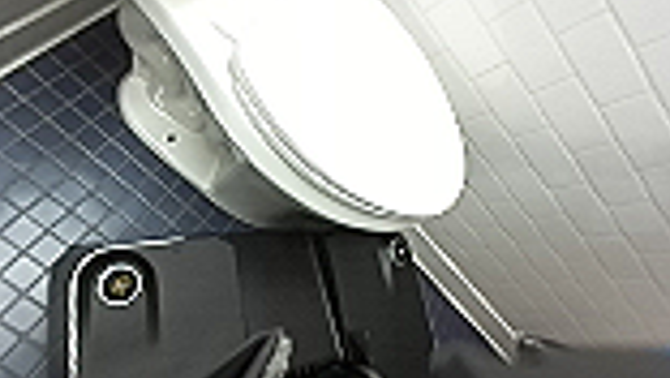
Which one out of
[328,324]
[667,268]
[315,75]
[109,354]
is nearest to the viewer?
[109,354]

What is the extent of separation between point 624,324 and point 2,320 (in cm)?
143.8

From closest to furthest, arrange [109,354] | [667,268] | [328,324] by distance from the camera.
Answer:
1. [109,354]
2. [328,324]
3. [667,268]

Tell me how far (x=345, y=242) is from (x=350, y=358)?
0.692 feet

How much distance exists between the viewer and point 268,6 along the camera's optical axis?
56.8cm

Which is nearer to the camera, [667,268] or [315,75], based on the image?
[315,75]

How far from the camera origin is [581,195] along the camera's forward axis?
0.829 meters

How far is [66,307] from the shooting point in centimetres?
48.1

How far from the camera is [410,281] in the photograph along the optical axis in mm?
811

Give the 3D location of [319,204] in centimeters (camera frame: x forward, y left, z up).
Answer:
(58.4, 2.3, -2.3)

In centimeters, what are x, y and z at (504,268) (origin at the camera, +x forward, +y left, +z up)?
(114.0, -50.0, -23.5)

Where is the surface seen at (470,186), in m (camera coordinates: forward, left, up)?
(0.971, -0.338, 0.005)

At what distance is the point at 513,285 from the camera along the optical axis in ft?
3.875

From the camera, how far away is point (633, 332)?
1.062m

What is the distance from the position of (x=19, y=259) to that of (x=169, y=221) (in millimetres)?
267

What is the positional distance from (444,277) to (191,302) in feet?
3.067

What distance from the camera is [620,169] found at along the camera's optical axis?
2.433 ft

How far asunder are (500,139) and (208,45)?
60.7 cm

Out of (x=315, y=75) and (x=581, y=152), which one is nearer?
(x=315, y=75)

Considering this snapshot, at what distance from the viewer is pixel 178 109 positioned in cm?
83.5

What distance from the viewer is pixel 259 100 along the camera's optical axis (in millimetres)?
521

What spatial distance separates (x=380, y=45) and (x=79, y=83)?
630 mm
